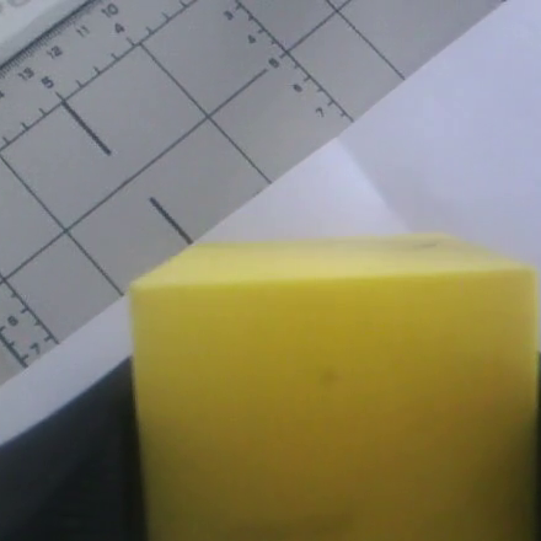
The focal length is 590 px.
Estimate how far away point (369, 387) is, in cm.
9.4
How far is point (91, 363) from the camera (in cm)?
15.8
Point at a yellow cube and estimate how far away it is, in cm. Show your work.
Position in the image: (337, 390)
Edges: (138, 412), (536, 412)
Size in the image = 536 − 138 = 398 px
Actual size ≈ 6.3 cm
Depth = focal length × actual size ÷ size in the image = 590 × 6.3 ÷ 398 = 9.3 cm
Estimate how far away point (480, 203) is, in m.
0.172
